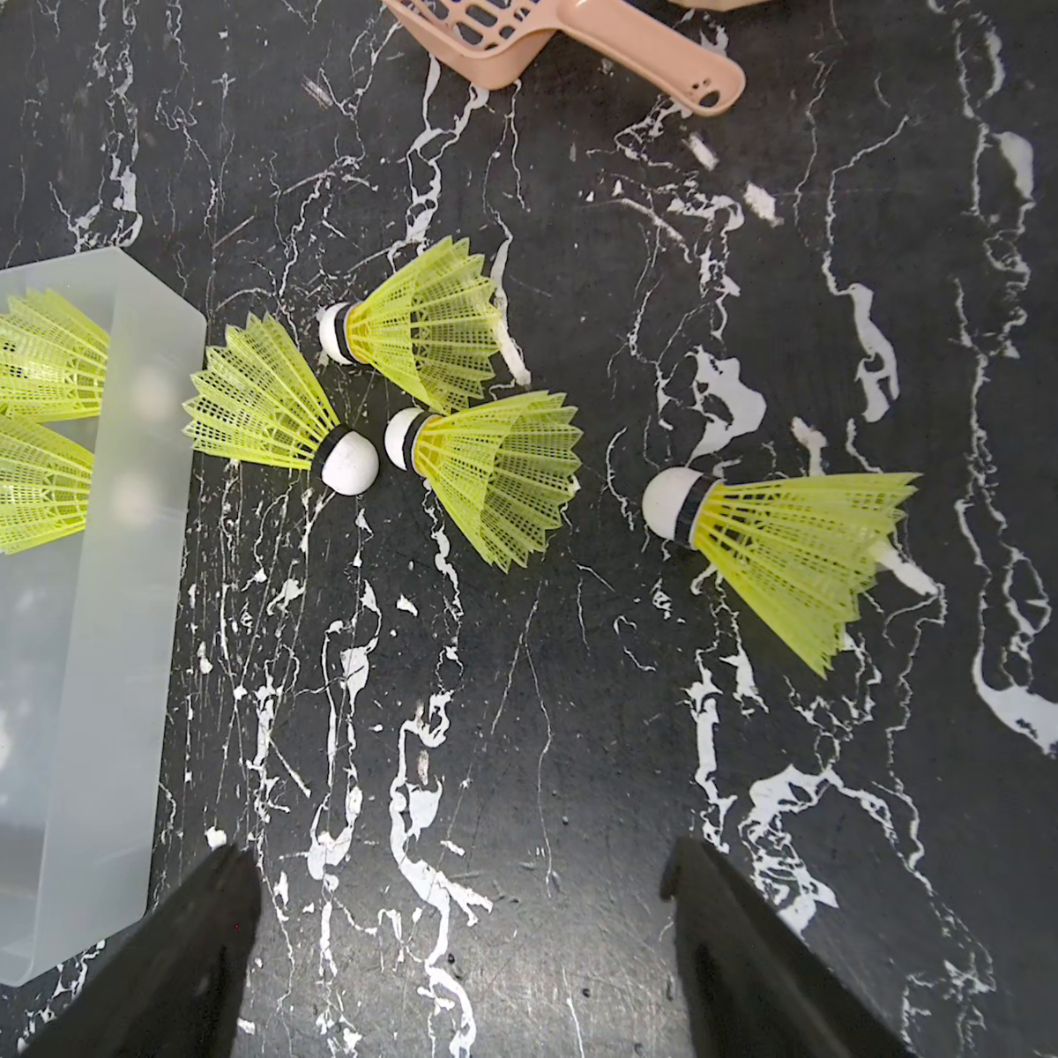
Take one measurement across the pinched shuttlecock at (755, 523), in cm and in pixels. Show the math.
Actual span ≈ 7.8 cm
Edges: (654, 478), (874, 577)
Span in pixels = √((874 - 654)² + (577 - 478)²) = 241 px
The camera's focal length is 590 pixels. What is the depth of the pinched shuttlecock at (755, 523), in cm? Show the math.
Depth = focal length × actual span / span in pixels = 590 × 7.8 / 241 = 19.1 cm
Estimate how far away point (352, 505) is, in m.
0.282
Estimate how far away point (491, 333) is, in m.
0.271
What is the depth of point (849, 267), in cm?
23.4
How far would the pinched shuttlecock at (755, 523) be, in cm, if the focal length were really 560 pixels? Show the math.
Depth = focal length × actual span / span in pixels = 560 × 7.8 / 241 = 18.1 cm
